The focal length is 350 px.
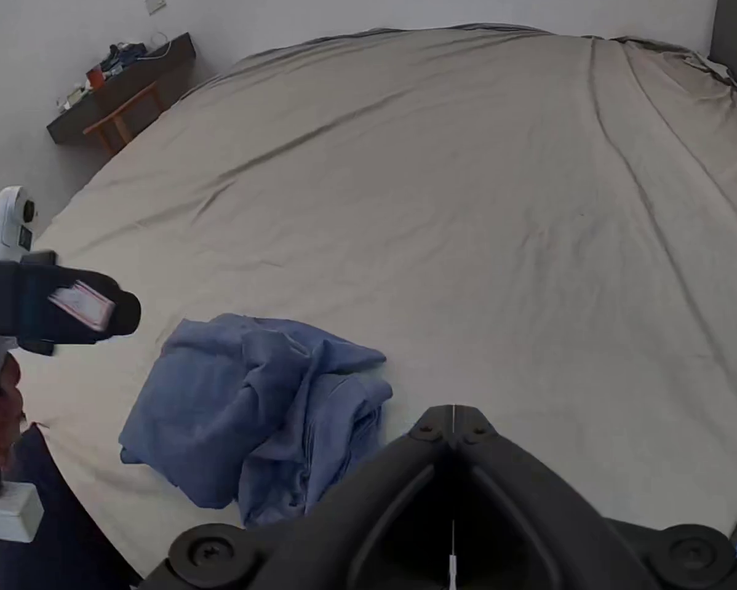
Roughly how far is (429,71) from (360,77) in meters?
0.177

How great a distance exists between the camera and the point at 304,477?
23.3cm

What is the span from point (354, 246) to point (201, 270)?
222 millimetres

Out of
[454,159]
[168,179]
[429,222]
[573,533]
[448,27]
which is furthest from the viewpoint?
[448,27]

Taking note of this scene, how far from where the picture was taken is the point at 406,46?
89.5cm

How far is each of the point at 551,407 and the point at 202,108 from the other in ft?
4.007

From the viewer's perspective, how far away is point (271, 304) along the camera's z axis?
0.384 metres

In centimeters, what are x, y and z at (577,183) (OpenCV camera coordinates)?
(26.2, -14.2, 37.3)

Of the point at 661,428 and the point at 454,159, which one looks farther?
the point at 454,159

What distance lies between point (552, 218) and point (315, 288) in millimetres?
279

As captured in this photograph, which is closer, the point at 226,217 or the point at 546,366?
the point at 546,366

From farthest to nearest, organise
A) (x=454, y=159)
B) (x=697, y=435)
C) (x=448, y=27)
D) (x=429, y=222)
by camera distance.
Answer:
1. (x=448, y=27)
2. (x=454, y=159)
3. (x=429, y=222)
4. (x=697, y=435)

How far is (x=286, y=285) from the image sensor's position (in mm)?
394

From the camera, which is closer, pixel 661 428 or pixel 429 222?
pixel 661 428

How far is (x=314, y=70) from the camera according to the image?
89.9 cm

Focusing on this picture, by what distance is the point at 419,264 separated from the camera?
0.363m

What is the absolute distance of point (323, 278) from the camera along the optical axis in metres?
0.387

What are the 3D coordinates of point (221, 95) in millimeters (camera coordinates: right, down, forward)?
(-534, -644, 1010)

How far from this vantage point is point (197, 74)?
5.068ft

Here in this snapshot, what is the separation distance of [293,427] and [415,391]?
0.103 m

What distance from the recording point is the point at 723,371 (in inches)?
7.61

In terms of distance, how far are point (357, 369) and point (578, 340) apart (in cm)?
19.5

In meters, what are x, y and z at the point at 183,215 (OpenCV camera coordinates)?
(-0.326, -0.127, 0.554)
